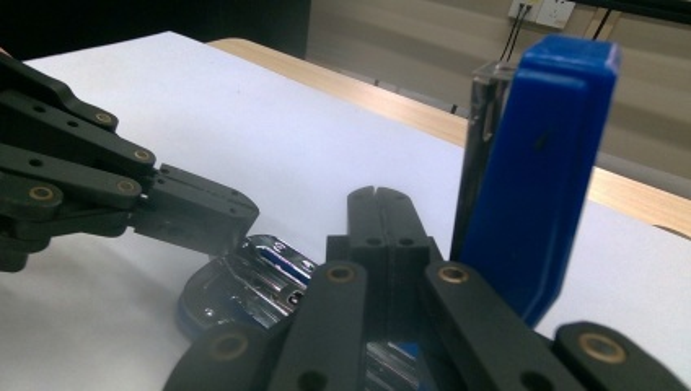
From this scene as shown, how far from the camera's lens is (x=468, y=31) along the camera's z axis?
120.4cm

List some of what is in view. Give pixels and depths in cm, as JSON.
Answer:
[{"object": "shiny anvil plate", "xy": [245, 285], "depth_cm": 14.2}]

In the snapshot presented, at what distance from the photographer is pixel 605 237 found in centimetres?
22.0

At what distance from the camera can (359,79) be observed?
1.504 m

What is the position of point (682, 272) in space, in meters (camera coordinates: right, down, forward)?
(0.194, 0.044, 0.202)

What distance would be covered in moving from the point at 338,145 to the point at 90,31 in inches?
26.30

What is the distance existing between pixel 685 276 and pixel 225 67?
398 millimetres

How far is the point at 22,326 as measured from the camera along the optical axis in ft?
0.470

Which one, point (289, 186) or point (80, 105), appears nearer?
point (80, 105)

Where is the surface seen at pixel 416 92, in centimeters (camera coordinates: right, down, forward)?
(28.8, -41.5, 140.9)

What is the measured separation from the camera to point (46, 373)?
0.131 m

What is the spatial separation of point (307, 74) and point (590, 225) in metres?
0.330

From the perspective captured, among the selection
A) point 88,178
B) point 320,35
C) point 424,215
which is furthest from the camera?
point 320,35

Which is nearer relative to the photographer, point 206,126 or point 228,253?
point 228,253

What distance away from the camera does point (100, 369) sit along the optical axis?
0.134m

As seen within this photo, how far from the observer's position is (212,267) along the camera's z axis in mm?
153

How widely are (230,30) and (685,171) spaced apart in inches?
56.07

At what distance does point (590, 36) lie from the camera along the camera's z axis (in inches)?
41.93
